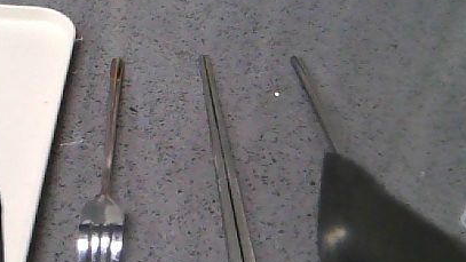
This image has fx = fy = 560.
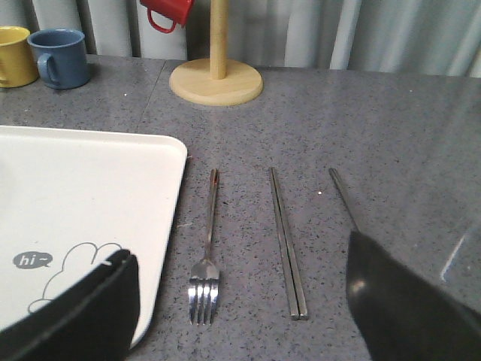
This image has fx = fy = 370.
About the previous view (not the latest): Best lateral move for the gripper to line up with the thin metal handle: left.
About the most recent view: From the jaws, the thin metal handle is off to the right as seen in the photo.
